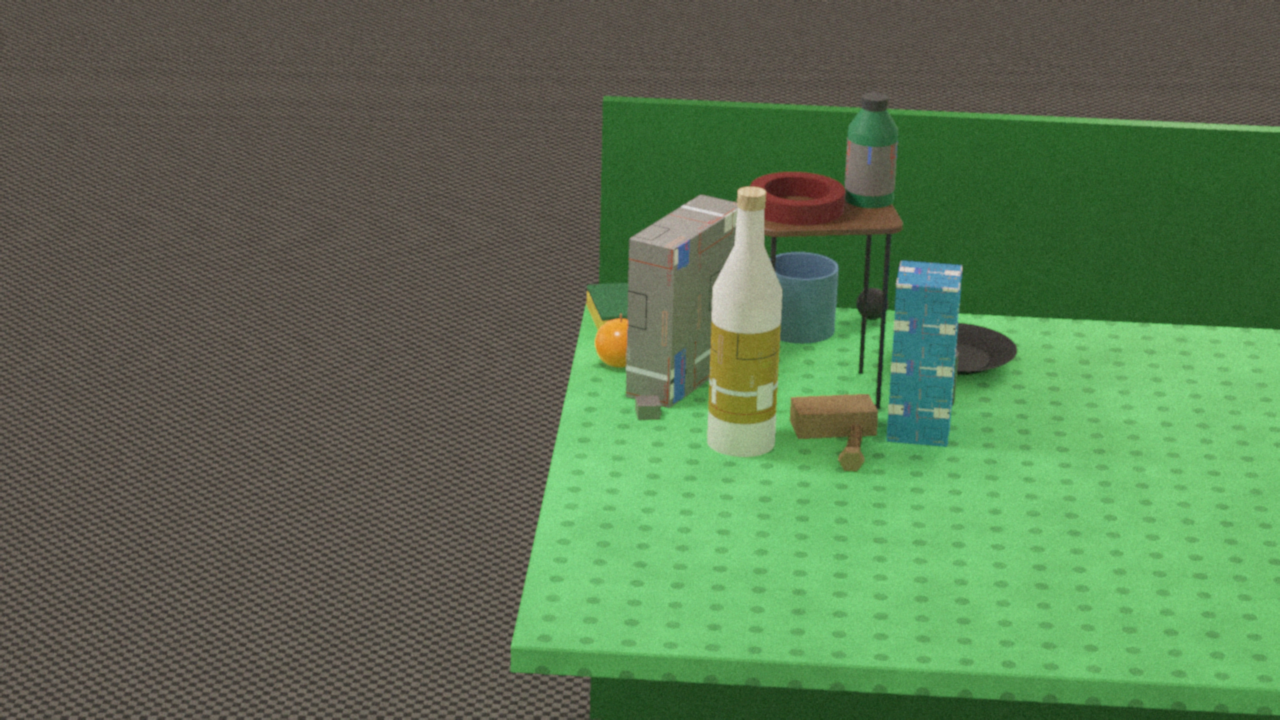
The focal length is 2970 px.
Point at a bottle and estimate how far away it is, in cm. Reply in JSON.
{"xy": [745, 340], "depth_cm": 325.1}
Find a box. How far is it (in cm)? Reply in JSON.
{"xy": [923, 353], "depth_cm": 330.3}
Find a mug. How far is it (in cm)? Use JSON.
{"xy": [807, 297], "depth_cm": 357.6}
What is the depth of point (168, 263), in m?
5.904
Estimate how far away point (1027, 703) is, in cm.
428.6
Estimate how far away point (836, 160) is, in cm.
397.0
